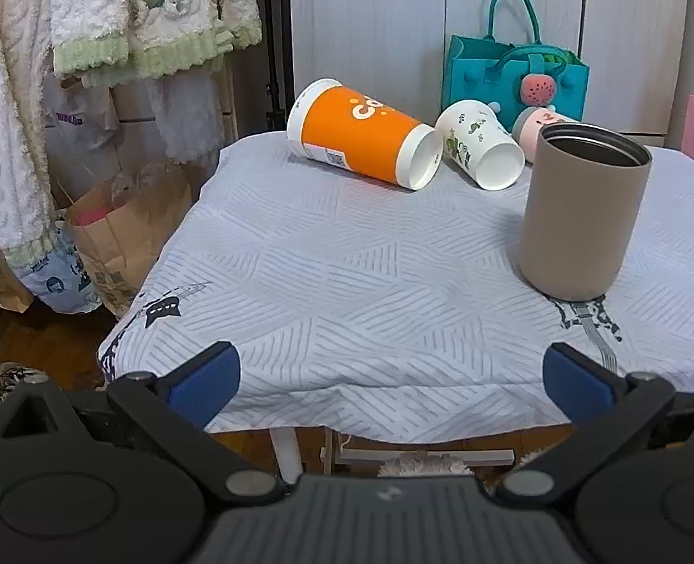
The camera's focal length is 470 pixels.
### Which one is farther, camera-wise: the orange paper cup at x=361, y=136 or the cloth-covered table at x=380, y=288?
orange paper cup

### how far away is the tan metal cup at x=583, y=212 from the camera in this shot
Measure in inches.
9.9

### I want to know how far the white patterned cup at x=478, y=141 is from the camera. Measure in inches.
16.2

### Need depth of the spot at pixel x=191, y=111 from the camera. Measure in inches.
39.5

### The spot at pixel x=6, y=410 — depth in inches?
3.0

